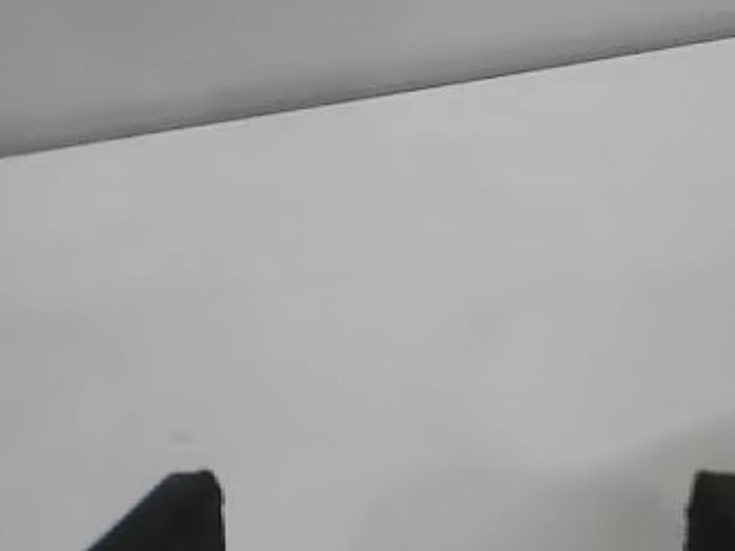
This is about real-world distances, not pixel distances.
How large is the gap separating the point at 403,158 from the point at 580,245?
68 millimetres

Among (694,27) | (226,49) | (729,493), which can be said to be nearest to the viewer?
(729,493)

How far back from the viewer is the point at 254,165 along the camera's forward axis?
0.363 meters

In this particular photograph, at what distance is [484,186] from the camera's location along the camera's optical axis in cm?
38.5

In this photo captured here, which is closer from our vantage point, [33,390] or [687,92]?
[33,390]

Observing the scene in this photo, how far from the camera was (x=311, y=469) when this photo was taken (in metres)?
0.307

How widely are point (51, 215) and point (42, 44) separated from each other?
5.8 cm

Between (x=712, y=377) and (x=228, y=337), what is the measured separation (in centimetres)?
15.6

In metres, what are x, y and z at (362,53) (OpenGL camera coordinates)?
(-0.002, 0.080, -0.409)

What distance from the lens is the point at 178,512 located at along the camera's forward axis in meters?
0.107

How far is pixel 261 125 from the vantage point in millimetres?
375

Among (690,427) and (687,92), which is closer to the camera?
(690,427)

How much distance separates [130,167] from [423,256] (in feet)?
0.309

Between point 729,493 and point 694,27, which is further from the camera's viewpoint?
point 694,27

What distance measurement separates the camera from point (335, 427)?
316 millimetres

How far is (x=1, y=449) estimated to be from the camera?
0.947ft

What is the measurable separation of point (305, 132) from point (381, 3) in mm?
55

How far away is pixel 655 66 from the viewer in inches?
17.58

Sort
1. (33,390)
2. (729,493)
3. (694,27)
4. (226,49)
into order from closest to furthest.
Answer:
1. (729,493)
2. (33,390)
3. (226,49)
4. (694,27)

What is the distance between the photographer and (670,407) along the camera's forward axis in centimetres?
34.7

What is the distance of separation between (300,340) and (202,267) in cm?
3.6

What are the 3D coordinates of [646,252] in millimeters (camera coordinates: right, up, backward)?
(97, 8, -383)

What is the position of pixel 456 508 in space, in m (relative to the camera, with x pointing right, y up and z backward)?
(0.025, -0.065, -0.311)
